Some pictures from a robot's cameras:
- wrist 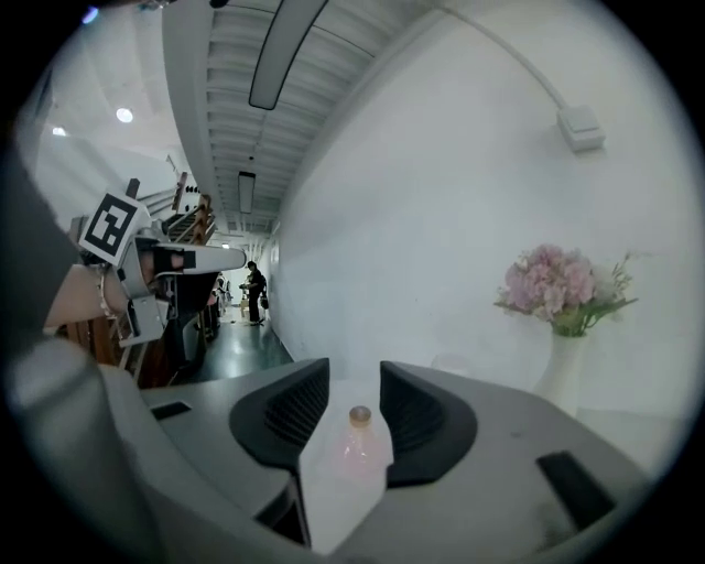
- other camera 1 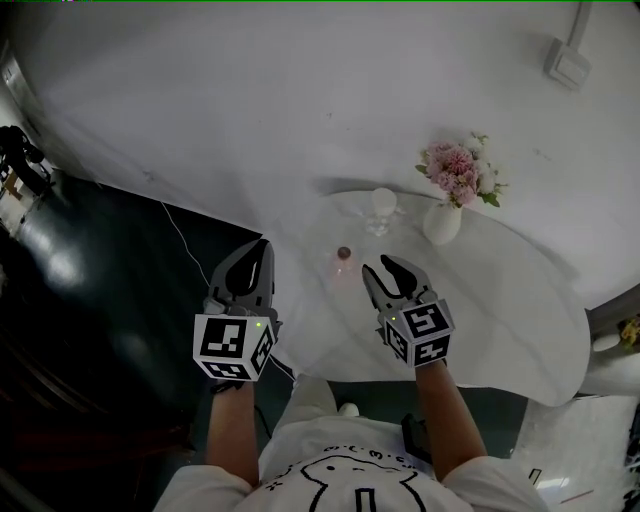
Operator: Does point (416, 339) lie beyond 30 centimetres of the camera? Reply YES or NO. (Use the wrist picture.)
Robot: YES
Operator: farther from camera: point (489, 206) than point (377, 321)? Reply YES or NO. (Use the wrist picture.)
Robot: NO
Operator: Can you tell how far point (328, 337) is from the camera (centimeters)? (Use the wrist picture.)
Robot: 108.1 centimetres
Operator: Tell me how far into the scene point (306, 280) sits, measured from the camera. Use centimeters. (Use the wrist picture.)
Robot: 145.7 centimetres
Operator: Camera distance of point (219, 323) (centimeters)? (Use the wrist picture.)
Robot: 341.6 centimetres
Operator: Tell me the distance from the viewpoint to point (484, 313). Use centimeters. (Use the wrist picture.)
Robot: 34.7 centimetres
